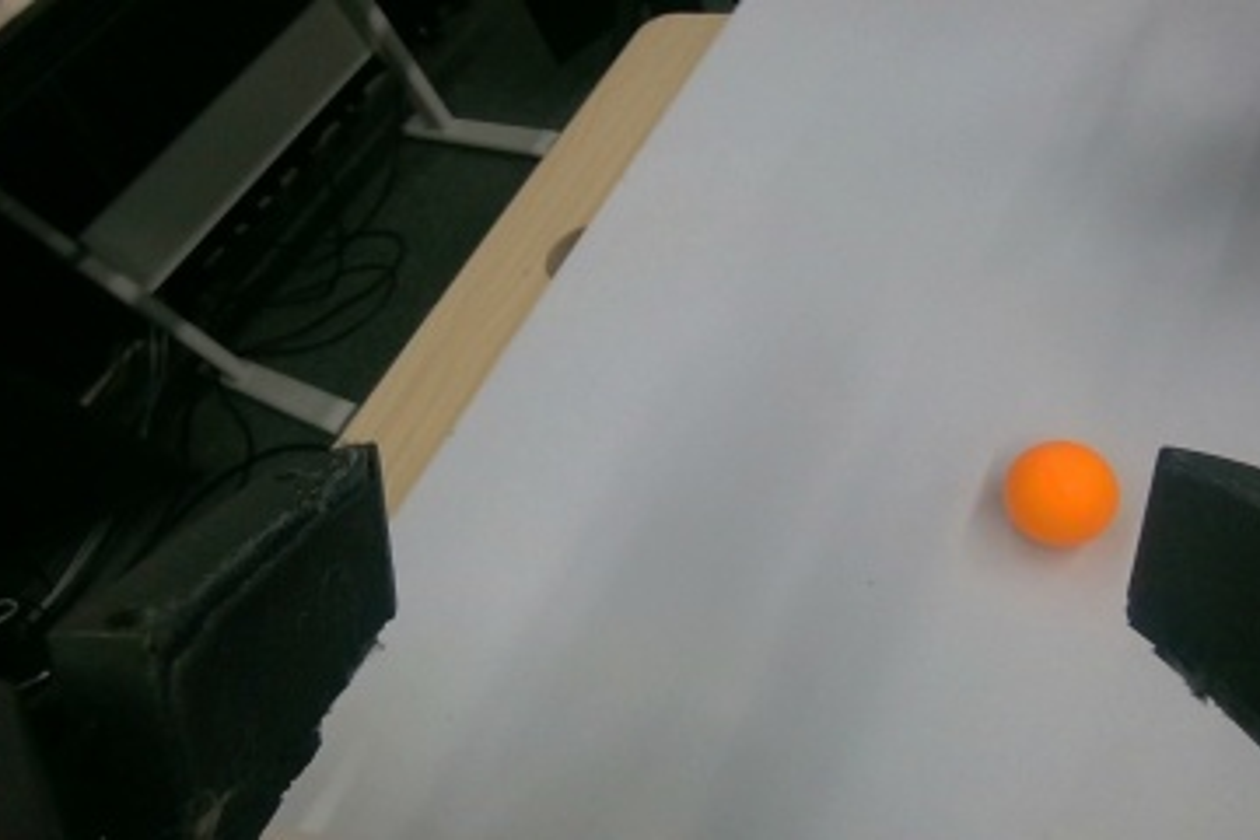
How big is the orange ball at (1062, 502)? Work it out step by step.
Real size ≈ 3.9 cm
Opposite edges: (1062, 442), (1062, 547)
Size in the image = 547 - 442 = 105 px
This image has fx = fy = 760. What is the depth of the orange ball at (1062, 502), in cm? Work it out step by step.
Depth = focal length × real size / size in the image = 760 × 3.9 / 105 = 28.2 cm
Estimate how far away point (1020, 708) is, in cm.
27.8
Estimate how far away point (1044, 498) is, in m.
0.278
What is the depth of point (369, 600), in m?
0.081
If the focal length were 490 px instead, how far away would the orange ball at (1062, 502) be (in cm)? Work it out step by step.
Depth = focal length × real size / size in the image = 490 × 3.9 / 105 = 18.2 cm
